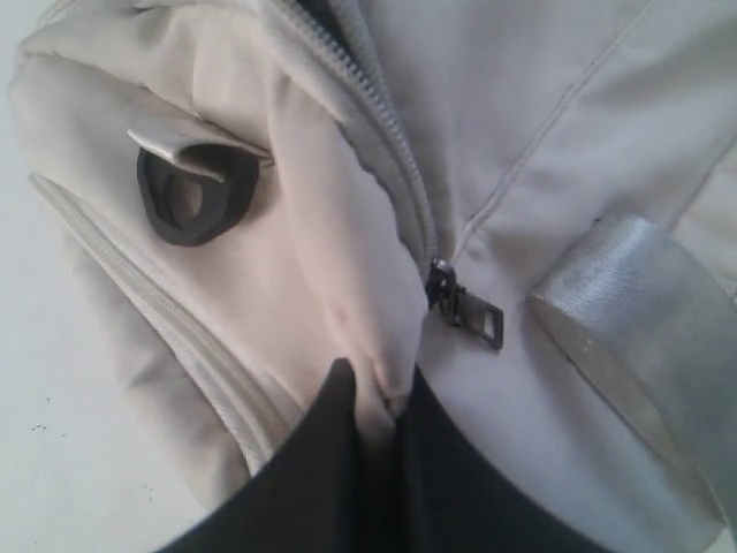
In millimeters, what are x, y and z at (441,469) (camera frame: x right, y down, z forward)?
(10, 29, 77)

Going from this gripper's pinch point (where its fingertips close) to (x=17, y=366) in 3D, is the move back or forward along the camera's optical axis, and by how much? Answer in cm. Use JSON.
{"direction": "forward", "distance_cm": 22.1}

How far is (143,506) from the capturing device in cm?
29.5

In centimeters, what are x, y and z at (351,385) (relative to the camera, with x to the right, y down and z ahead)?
(-0.3, 2.4, 10.2)

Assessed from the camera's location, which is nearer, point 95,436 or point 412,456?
point 412,456

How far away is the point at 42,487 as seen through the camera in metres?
0.310

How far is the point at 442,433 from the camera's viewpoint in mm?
87

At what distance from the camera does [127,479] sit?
0.302 m

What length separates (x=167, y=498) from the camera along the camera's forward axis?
0.960 feet

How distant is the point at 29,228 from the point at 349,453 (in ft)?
1.210

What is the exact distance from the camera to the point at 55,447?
317 millimetres

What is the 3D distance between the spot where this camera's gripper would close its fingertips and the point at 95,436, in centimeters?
25.7

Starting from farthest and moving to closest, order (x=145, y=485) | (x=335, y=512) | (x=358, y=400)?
(x=145, y=485), (x=358, y=400), (x=335, y=512)

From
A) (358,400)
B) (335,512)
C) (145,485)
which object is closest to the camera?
(335,512)

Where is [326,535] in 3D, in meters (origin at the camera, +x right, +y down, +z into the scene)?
(-0.004, 0.031, 0.062)

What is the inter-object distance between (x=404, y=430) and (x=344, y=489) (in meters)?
0.017

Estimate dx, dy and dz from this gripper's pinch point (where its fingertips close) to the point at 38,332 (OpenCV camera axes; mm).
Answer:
(-200, 17, 227)

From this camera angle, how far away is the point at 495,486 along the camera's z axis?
7.3cm

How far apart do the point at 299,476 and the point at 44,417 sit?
31.1cm

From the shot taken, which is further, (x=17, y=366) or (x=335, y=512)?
(x=17, y=366)

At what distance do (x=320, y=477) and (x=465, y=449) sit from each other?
0.071 ft

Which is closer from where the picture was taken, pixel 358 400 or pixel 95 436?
pixel 358 400

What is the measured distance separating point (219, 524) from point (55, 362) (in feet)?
1.052

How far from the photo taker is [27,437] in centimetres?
32.3

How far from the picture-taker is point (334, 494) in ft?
0.233
